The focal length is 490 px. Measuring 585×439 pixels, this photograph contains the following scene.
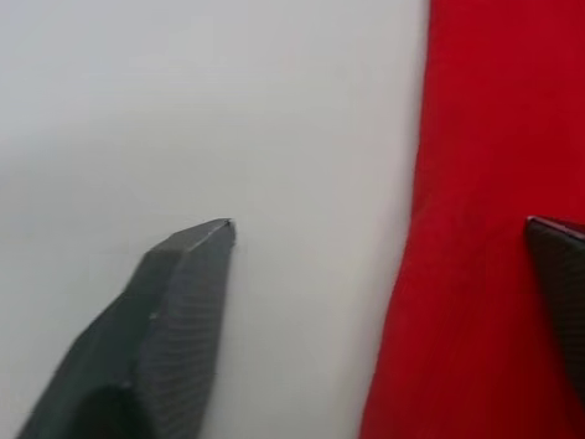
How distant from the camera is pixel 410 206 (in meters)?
0.107

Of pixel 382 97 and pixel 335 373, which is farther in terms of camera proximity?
pixel 382 97

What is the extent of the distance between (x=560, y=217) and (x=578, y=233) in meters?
0.024

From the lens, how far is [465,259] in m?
0.093

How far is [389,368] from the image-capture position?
8.6 centimetres

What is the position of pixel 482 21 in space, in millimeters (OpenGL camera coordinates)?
(50, 52, -122)

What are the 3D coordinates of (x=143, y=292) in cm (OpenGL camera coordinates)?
(-2.0, -1.0, -6.7)

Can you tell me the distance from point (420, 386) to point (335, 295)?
2.4 centimetres

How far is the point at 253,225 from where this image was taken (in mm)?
107

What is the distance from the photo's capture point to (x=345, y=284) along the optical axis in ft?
0.325

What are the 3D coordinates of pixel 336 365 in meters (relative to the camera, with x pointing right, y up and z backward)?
(0.008, -0.027, -0.092)

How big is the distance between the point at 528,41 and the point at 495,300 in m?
0.070

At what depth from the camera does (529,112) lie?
108 millimetres

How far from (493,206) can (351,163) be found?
0.112 feet

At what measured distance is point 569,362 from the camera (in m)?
0.077

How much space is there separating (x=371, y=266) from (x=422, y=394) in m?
0.028

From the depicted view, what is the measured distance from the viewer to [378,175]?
0.113m

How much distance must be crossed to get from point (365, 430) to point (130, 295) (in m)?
0.046

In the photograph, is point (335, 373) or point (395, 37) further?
point (395, 37)

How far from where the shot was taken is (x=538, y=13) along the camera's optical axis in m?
0.121
